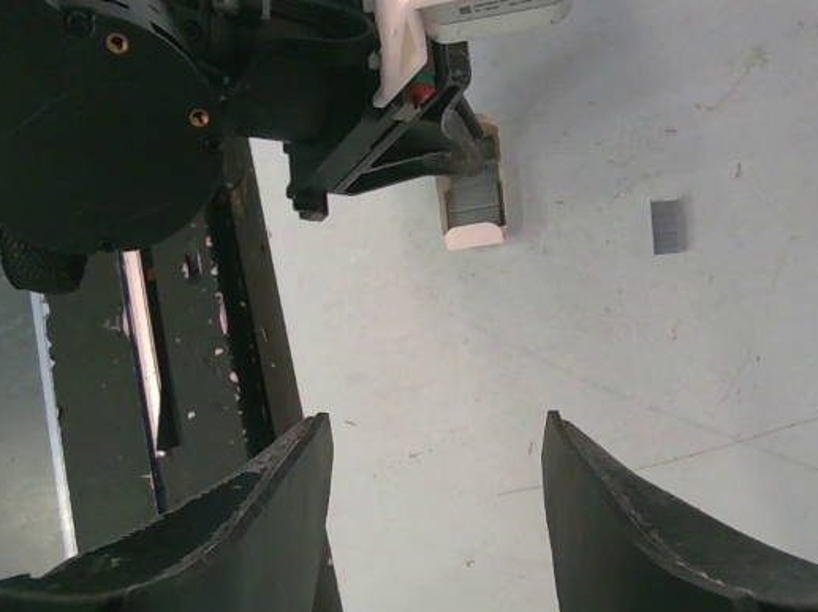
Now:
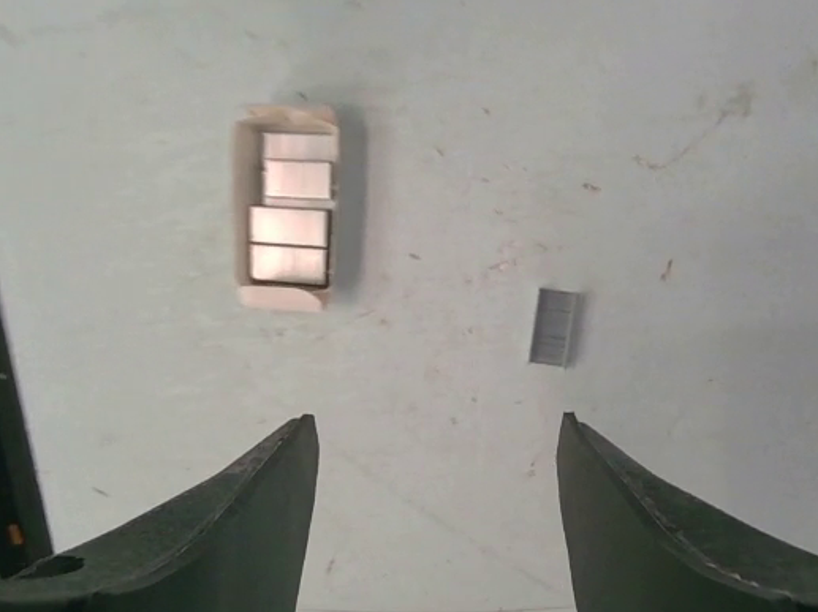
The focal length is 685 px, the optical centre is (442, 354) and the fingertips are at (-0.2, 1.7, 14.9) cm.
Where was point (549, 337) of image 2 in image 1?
[665, 234]
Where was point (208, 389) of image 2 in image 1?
[425, 326]
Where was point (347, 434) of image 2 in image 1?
[530, 337]
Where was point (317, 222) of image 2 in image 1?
[491, 191]
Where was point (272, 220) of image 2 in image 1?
[461, 197]
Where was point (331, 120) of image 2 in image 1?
[492, 131]
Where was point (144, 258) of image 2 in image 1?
[376, 246]
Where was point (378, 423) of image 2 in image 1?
[551, 324]
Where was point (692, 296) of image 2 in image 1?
[761, 183]
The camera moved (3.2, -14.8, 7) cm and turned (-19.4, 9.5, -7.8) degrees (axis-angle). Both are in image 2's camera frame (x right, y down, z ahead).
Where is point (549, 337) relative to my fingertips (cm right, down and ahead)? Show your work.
Match in image 1: (665, 234)
Lens distortion: small
With the camera's turn undone = (665, 234) rotated by (19.4, -9.5, 7.8) degrees = (594, 9)
Disparity in y = 9 - 337 = -328 px
Pixels from centre = 9 - 354 = -345 px
Depth = (focal length * move down - pixels from centre * move ahead) / disparity = (685 * (-14.8) - (-345) * 7) / (-328) = (-10138 - (-2415)) / (-328) = -7723 / (-328) = 23.5 cm
Right of the camera = (x - centre x) * depth / focal length = (549 - 442) * 23.5 / 685 = 3.7 cm
Down from the camera = (y - centre y) * depth / focal length = (337 - 354) * 23.5 / 685 = -0.6 cm
Offset = (right, down, depth) - fingertips = (3.7, -0.6, 23.5) - (-0.2, 1.7, 14.9) = (3.9, -2.3, 8.6) cm
Is that point where the fingertips would close? no
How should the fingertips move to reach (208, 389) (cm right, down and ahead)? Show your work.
Match in image 1: (425, 326)
Lens distortion: small
With the camera's turn undone = (425, 326) rotated by (19.4, -9.5, 7.8) degrees = (325, 68)
Disparity in y = 68 - 389 = -321 px
Pixels from centre = 68 - 354 = -286 px
Depth = (focal length * move down - pixels from centre * move ahead) / disparity = (685 * (-14.8) - (-286) * 7) / (-321) = (-10138 - (-2002)) / (-321) = -8136 / (-321) = 25.3 cm
Right of the camera = (x - centre x) * depth / focal length = (208 - 442) * 25.3 / 685 = -8.6 cm
Down from the camera = (y - centre y) * depth / focal length = (389 - 354) * 25.3 / 685 = 1.3 cm
Offset = (right, down, depth) - fingertips = (-8.6, 1.3, 25.3) - (-0.2, 1.7, 14.9) = (-8.4, -0.4, 10.4) cm
Is that point where the fingertips would close? no
